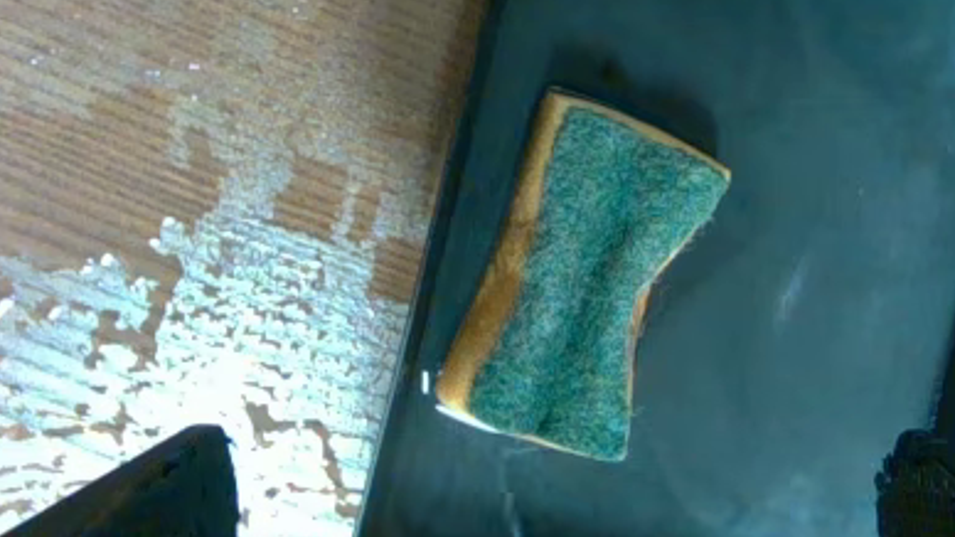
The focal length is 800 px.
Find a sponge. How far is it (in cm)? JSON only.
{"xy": [621, 188], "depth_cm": 21.1}
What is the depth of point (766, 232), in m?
0.25
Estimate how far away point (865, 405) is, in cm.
26.1
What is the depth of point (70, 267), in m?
0.21
